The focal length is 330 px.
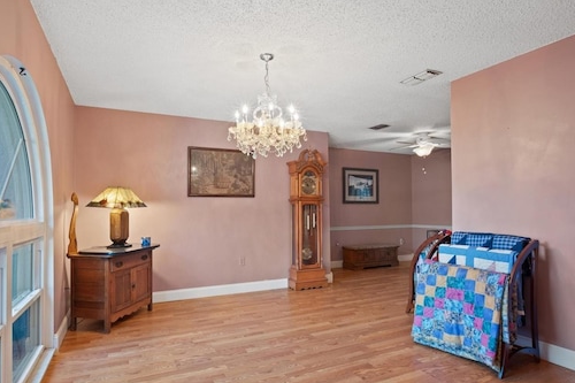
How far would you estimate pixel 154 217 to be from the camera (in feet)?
14.2

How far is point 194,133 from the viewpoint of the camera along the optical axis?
15.2ft

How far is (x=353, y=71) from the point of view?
322 cm

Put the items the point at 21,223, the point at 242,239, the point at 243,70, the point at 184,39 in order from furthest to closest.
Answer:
the point at 242,239, the point at 243,70, the point at 184,39, the point at 21,223

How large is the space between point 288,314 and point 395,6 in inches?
125

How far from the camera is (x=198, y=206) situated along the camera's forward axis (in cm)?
461

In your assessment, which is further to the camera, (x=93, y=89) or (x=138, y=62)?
(x=93, y=89)

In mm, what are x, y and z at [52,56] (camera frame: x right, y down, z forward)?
(-1949, -1109, 2657)

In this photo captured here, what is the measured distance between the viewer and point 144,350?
2.77 meters

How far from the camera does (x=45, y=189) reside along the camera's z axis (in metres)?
2.66

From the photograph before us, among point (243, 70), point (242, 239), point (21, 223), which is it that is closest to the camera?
point (21, 223)

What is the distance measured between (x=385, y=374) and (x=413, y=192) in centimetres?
621

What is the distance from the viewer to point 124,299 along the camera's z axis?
11.1ft

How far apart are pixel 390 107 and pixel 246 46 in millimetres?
2381

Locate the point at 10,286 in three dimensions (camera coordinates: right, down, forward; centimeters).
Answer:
(-164, 57, 183)

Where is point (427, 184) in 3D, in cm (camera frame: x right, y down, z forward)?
(323, -14, 777)

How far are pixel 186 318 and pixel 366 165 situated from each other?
523 centimetres

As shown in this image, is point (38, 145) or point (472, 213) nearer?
point (38, 145)

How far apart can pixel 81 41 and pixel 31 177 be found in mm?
1139

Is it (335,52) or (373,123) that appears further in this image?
(373,123)

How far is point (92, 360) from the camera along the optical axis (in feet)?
8.38

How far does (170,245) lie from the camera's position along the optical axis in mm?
4397

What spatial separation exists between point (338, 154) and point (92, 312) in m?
5.42
